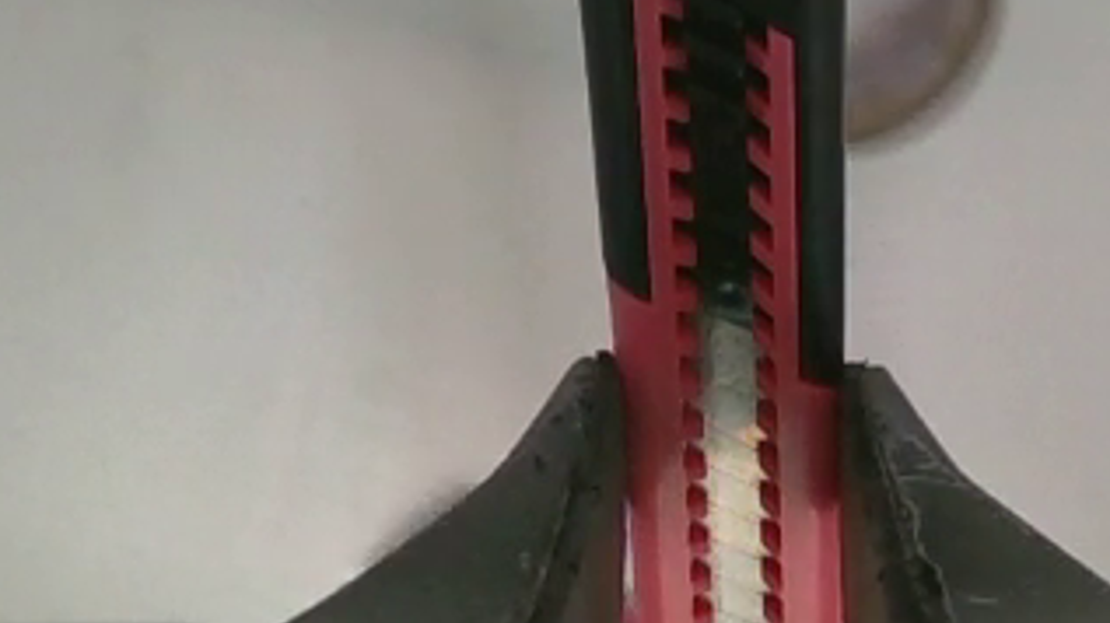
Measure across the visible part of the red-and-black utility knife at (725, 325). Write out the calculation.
Actual size ≈ 2.3 cm
Opposite edges: (614, 325), (838, 325)
Apparent size = 838 − 614 = 224 px
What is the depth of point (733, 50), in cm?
12.5
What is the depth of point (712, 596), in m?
0.15
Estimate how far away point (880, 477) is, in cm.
10.8
